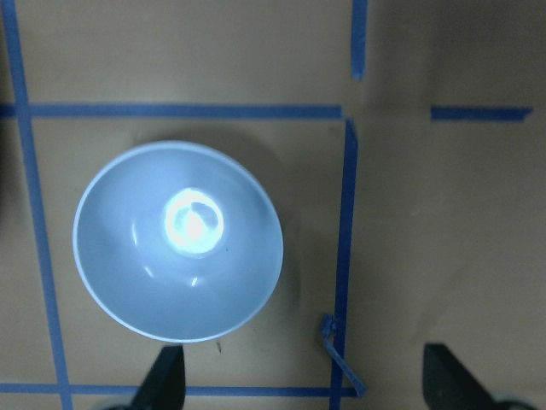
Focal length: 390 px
> I'd like to know how much farther point (x=232, y=362) is than point (x=167, y=163) from where the camera is.
A: 71 millimeters
B: 115 millimeters
A
> Point (x=51, y=328): more than 170 millimeters from the lens or not?
A: No
B: Yes
B
> Report the depth value at point (x=376, y=340).
A: 636 millimeters
B: 334 millimeters
C: 92 millimeters
D: 175 millimeters
B
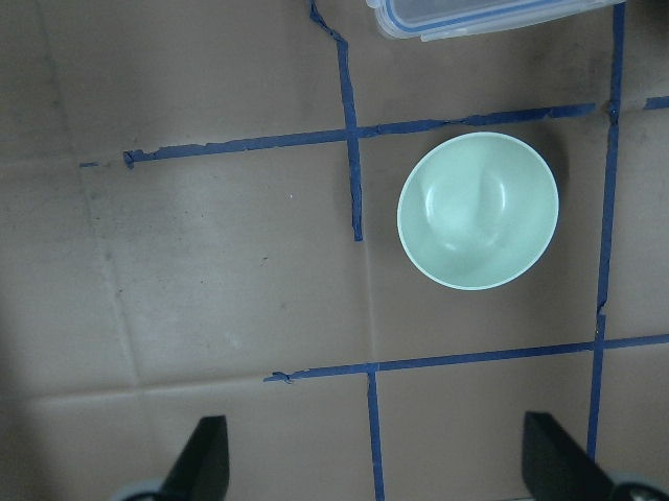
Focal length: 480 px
> Point (x=393, y=390): more than 1000 millimeters from the lens or not?
A: Yes
B: No
B
> Report the depth value at point (x=264, y=56).
A: 199 millimeters
B: 867 millimeters
C: 96 millimeters
D: 416 millimeters
D
